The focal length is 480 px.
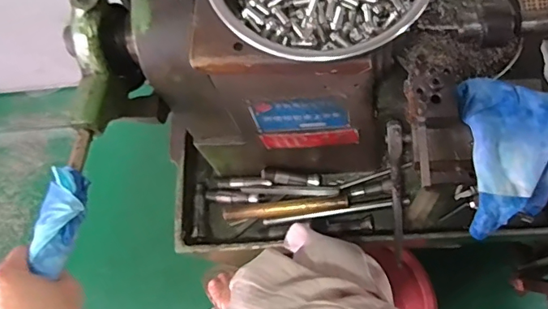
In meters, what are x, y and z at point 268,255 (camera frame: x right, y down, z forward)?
(-0.002, 0.098, 0.466)

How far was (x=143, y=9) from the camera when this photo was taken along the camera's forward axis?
1.508 feet

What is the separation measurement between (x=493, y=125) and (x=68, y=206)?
375 mm

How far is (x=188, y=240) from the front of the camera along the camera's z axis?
26.00 inches

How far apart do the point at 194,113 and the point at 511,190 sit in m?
0.334

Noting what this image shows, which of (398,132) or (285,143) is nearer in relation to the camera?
(398,132)

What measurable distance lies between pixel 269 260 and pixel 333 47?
212 millimetres

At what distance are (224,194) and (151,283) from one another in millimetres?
887

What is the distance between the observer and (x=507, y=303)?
1140mm

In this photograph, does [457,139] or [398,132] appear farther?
[398,132]

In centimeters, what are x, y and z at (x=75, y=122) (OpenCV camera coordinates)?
(-16.7, -2.6, 47.4)

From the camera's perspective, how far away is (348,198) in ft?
2.077

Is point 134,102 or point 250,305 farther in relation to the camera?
point 134,102

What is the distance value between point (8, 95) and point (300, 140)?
139.6 centimetres

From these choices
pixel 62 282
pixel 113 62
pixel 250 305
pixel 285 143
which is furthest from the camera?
pixel 285 143

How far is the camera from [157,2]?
0.457m

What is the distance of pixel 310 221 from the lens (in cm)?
64.9

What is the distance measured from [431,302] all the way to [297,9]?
0.698m

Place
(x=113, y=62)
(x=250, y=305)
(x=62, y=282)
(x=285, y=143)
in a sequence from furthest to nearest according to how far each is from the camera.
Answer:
(x=285, y=143) > (x=113, y=62) > (x=62, y=282) > (x=250, y=305)

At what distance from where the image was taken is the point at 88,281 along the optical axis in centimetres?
138.5

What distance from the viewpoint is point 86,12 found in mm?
470

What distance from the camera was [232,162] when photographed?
2.180ft

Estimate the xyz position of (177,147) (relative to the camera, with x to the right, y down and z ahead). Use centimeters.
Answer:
(-12.2, -0.7, 69.3)
